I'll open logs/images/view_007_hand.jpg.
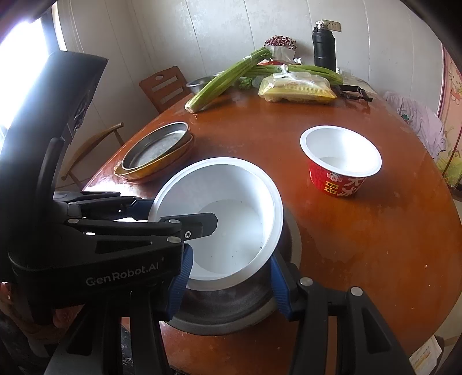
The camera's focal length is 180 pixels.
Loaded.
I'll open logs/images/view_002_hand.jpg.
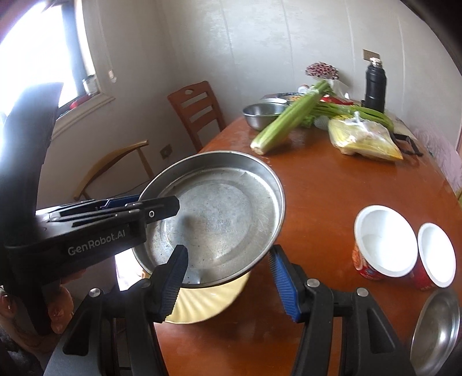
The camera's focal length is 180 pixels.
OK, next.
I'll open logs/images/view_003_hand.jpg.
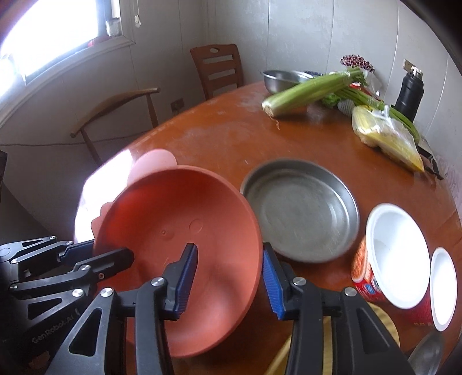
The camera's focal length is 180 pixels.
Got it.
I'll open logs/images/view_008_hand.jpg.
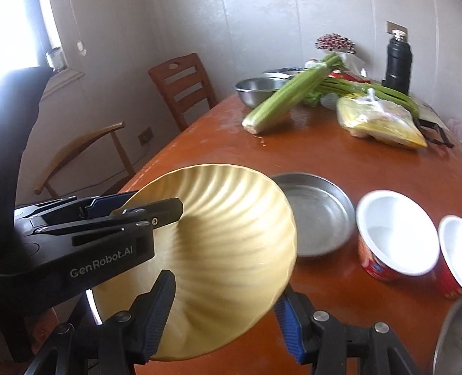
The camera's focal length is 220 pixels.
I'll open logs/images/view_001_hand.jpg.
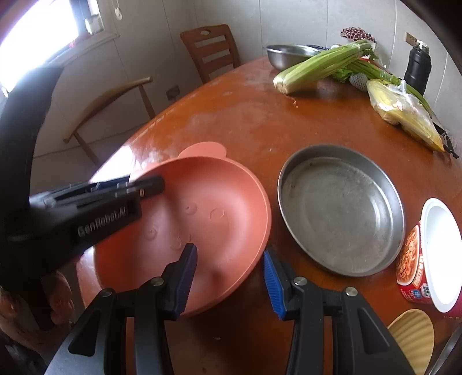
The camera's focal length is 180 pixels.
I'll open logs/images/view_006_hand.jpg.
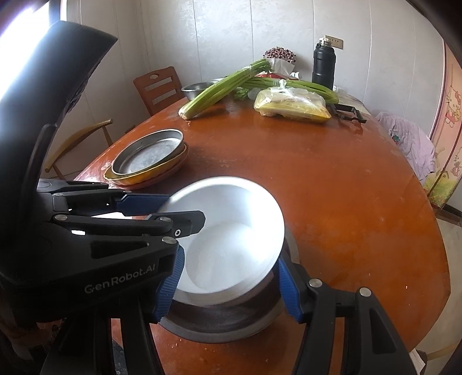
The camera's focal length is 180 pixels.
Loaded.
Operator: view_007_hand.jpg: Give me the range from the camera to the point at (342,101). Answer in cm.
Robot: Roughly 39.4 centimeters
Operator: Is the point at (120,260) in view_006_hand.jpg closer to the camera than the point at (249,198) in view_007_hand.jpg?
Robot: Yep
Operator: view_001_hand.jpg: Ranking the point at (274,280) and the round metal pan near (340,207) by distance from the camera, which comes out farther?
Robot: The round metal pan near (340,207)
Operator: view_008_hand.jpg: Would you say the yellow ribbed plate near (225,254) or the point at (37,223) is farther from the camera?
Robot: The yellow ribbed plate near (225,254)
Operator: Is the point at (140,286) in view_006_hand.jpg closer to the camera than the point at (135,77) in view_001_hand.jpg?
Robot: Yep
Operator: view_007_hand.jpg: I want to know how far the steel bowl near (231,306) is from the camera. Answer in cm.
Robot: Roughly 12.6 centimeters
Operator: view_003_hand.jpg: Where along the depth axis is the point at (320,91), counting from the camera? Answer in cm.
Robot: Roughly 31.3 centimeters
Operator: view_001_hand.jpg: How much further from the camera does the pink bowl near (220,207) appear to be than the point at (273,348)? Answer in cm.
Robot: Roughly 6.0 centimeters
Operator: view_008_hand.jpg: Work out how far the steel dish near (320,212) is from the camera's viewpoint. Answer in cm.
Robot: Roughly 26.6 centimeters
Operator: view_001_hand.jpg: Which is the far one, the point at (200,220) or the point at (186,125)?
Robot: The point at (186,125)
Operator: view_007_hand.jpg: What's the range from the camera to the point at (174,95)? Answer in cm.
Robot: Roughly 114.8 centimeters
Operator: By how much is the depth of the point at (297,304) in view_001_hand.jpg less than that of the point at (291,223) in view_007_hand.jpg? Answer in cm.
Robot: 7.2 centimeters
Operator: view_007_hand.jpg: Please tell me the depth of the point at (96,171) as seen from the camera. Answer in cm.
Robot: Roughly 87.9 centimeters
